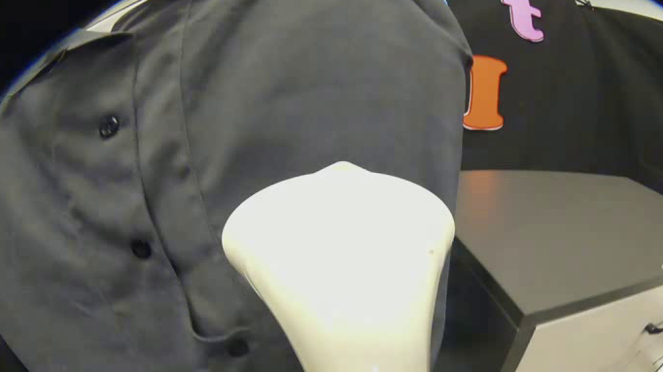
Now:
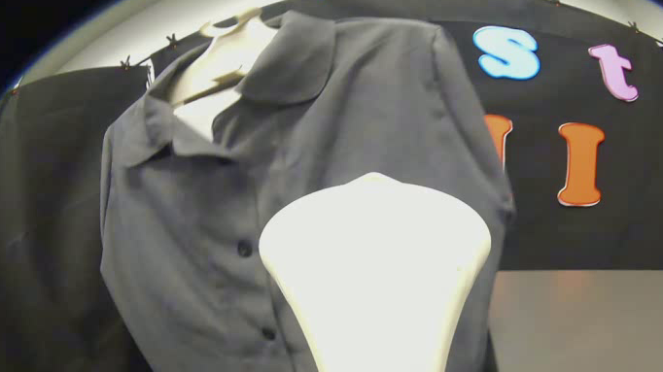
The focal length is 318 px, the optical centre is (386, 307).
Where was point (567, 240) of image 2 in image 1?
[470, 165]
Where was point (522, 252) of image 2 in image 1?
hidden
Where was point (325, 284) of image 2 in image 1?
moved
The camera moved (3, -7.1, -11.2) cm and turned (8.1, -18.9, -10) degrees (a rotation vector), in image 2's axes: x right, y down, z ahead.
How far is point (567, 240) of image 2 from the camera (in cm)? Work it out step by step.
In image 1: (470, 165)
Lens distortion: too large to triangulate
Depth ≈ 98.9 cm
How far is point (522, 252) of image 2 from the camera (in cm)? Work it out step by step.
In image 1: hidden, so can't triangulate
Depth ≈ 102.6 cm
